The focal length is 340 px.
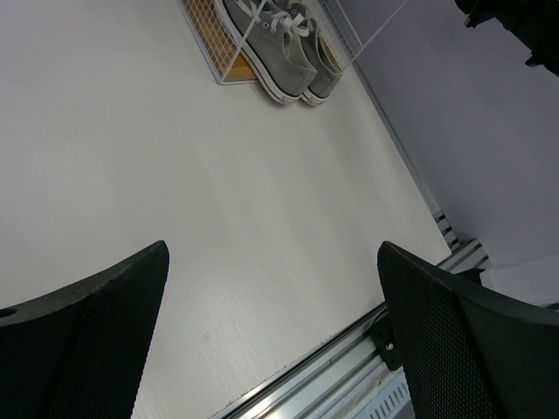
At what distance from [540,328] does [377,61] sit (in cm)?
88.0

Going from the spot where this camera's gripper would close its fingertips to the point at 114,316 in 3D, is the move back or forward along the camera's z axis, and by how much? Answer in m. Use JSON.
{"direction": "back", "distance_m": 0.049}

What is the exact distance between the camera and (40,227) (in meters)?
0.343

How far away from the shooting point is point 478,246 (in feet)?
2.468

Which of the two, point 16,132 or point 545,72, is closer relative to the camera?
point 16,132

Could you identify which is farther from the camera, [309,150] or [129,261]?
[309,150]

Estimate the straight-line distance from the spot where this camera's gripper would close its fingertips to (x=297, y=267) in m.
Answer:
0.345

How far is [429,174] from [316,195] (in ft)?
1.256

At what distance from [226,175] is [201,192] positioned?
50 millimetres

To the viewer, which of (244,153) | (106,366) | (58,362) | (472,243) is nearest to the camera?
(58,362)

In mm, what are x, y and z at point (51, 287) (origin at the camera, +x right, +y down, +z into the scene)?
(-222, 74, 329)

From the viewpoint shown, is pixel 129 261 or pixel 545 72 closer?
pixel 129 261

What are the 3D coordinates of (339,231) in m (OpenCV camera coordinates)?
(0.096, 0.033, 0.558)

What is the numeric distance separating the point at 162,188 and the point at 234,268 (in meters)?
0.134

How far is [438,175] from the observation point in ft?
2.577

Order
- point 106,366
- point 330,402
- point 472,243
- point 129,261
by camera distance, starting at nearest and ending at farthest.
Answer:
point 106,366 < point 129,261 < point 330,402 < point 472,243

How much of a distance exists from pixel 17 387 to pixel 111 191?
36.4 cm

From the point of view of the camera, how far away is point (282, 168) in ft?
1.783

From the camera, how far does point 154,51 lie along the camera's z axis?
0.497m

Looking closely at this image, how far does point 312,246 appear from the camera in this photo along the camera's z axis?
0.517 metres

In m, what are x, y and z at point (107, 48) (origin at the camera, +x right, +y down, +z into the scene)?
(-0.233, -0.220, 0.458)

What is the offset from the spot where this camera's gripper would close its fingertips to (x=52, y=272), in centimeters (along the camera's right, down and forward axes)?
(-22.1, 4.2, 18.5)

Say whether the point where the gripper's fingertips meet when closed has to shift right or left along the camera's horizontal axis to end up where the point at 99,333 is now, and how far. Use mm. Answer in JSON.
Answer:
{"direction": "left", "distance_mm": 45}

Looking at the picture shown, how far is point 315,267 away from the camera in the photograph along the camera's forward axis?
505mm

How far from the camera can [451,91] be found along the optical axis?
28.27 inches

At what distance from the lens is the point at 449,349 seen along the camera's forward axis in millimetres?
91

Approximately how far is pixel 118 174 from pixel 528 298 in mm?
513
